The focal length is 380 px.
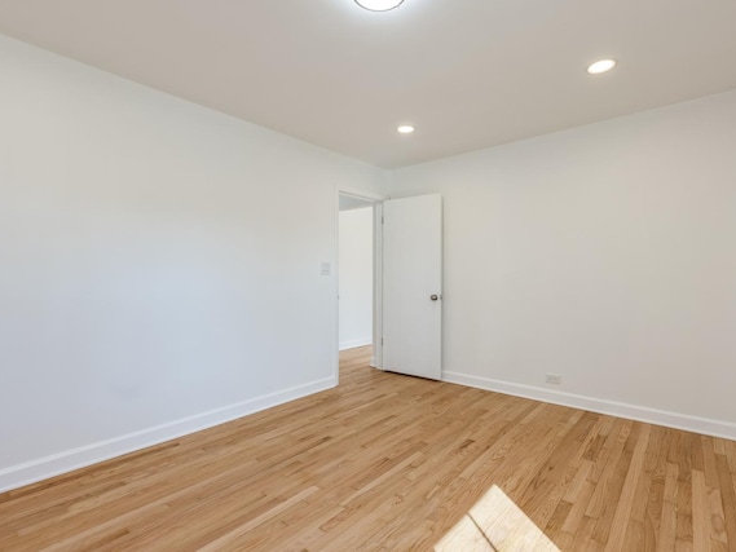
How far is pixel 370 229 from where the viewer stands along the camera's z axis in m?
6.84

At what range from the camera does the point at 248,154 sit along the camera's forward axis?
11.0 ft

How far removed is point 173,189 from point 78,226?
66 cm

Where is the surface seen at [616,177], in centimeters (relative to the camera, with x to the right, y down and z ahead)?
(213, -84, 316)

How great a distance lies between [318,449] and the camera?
103 inches

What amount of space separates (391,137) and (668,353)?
3.00 metres

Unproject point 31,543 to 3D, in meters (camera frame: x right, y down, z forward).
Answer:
(-1.51, 1.20, 1.75)

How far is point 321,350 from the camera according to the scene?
3968 mm

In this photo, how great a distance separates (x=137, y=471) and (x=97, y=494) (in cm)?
25

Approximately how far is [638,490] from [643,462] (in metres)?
0.41

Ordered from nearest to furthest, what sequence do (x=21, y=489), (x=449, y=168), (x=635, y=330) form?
(x=21, y=489) < (x=635, y=330) < (x=449, y=168)

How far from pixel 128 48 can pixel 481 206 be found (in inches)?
126

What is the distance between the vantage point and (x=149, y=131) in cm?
276

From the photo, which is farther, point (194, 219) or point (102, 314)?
point (194, 219)

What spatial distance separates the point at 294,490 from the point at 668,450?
2.48 meters

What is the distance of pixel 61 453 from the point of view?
2371 millimetres

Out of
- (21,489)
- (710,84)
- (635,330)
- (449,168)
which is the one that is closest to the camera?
(21,489)

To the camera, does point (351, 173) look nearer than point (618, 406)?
No

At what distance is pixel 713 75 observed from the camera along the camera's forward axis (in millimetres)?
2465

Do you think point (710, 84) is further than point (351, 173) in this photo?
No

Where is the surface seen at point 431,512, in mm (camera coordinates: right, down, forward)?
(324, 1200, 1906)

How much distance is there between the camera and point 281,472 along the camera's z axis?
2.33m

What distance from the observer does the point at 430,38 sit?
6.91 feet
